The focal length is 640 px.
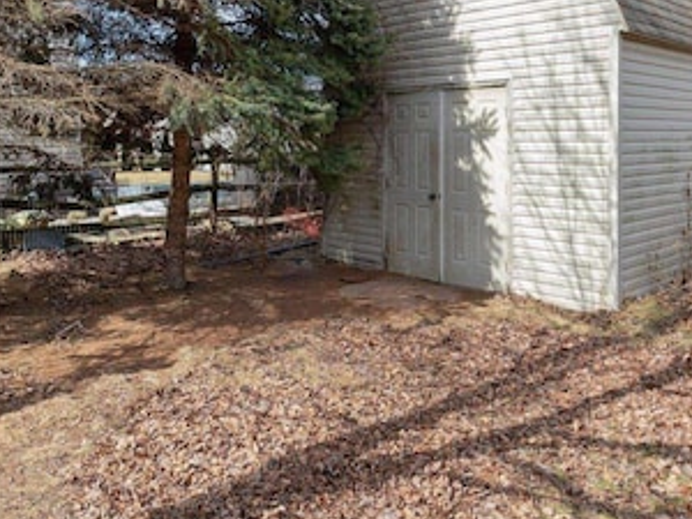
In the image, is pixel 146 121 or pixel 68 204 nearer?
pixel 146 121

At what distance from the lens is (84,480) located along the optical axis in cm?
382

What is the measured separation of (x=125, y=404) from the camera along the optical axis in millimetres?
4817

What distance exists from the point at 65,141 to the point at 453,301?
4.72 meters

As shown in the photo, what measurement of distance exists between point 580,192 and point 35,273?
7.29 metres

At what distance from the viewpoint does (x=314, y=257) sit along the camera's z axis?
10.4 m

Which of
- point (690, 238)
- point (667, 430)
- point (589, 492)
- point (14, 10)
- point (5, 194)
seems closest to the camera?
point (589, 492)

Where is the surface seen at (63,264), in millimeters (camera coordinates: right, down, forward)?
(-4276, 38, 9437)

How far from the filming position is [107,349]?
6.02 m

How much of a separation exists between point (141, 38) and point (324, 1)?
2193mm

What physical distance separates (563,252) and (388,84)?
3.28 m

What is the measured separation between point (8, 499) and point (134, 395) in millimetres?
1364

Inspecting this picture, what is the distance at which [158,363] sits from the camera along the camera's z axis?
5.67 meters

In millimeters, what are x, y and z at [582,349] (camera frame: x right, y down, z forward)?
(2136, 776, 6123)

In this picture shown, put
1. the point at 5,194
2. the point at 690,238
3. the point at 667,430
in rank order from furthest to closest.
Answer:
1. the point at 5,194
2. the point at 690,238
3. the point at 667,430

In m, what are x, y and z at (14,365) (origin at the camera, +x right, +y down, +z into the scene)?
(-2.94, 0.92, 5.62)

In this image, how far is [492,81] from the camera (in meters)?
7.76

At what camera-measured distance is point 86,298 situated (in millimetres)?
7642

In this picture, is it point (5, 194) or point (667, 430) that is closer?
point (667, 430)

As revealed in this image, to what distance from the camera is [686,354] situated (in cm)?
588

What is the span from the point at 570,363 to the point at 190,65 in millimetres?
5043

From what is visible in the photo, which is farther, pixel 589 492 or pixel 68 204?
pixel 68 204

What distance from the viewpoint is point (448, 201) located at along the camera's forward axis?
8.45 metres
